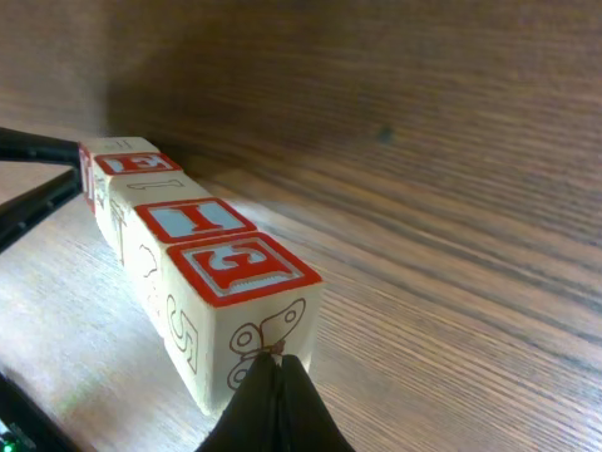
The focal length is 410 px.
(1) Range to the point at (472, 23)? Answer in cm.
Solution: about 11.5 centimetres
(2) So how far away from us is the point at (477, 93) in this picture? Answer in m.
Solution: about 0.119 metres
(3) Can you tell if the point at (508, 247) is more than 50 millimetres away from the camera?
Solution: yes
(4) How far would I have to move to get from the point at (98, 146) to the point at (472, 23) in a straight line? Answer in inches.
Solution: about 6.1 inches
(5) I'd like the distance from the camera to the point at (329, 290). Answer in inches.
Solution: about 6.6 inches
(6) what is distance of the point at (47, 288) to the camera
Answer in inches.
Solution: about 12.6 inches
